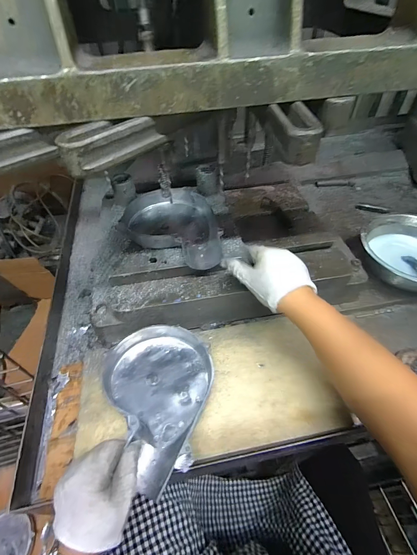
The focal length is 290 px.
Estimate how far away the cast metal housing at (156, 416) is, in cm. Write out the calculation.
Edges: (207, 349), (137, 490)
Physical size ≈ 21.2 cm
Size in the image = √((207 - 137)² + (490 - 349)²) = 157 px
Depth = focal length · physical size / size in the image = 290 · 21.2 / 157 = 39.2 cm
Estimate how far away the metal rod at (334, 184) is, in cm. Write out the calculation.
Edges: (314, 184), (355, 183)
Physical size ≈ 11.5 cm
Size in the image = √((355 - 314)² + (184 - 183)²) = 41 px
Depth = focal length · physical size / size in the image = 290 · 11.5 / 41 = 81.3 cm
